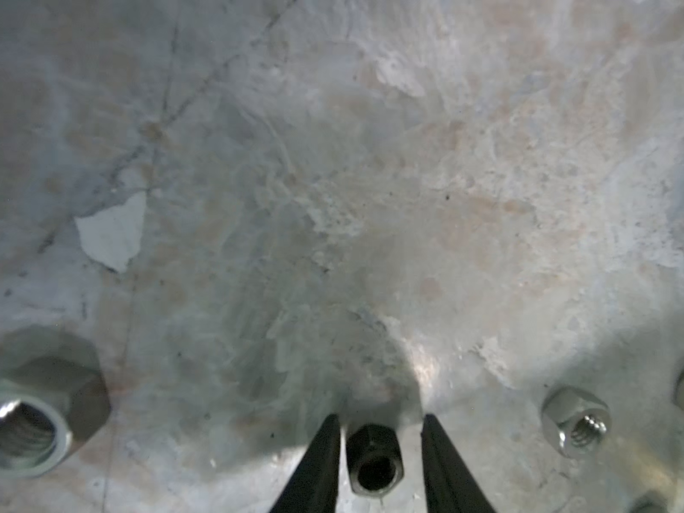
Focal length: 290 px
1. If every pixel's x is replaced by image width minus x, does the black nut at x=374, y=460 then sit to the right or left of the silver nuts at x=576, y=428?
right
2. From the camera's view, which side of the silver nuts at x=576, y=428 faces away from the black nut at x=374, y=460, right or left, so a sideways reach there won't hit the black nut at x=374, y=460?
right
